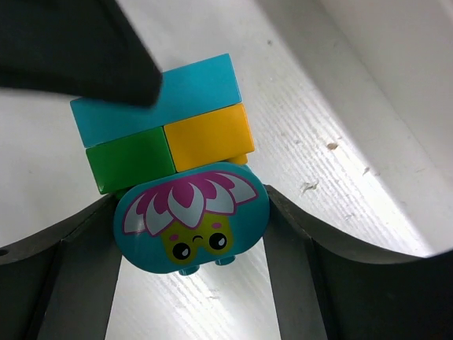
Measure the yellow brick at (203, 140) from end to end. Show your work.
Physical size: about 2.9 cm
Endpoints: (171, 150), (248, 127)
Size in the image = sqrt((248 - 171)^2 + (150 - 127)^2) = 80 px
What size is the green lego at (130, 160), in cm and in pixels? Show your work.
Physical size: about 3.0 cm
Endpoints: (92, 172), (168, 149)
Size in the image = sqrt((168 - 92)^2 + (172 - 149)^2) = 79 px
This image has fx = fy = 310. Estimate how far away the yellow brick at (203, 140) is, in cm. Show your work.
Depth = focal length * physical size / size in the image = 310 * 2.9 / 80 = 11.2 cm
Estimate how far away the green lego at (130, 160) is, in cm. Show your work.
Depth = focal length * physical size / size in the image = 310 * 3.0 / 79 = 11.8 cm
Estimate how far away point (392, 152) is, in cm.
17.9
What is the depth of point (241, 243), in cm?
11.7
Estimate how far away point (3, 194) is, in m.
0.193
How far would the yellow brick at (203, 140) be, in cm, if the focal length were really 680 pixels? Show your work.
Depth = focal length * physical size / size in the image = 680 * 2.9 / 80 = 24.6 cm
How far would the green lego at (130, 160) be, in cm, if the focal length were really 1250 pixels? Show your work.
Depth = focal length * physical size / size in the image = 1250 * 3.0 / 79 = 47.5 cm
